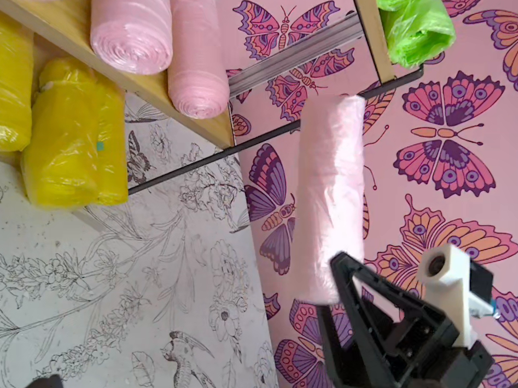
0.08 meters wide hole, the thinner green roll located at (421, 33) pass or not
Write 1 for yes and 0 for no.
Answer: 1
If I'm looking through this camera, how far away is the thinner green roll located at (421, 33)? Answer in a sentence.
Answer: The thinner green roll located at (421, 33) sits about 0.309 meters away.
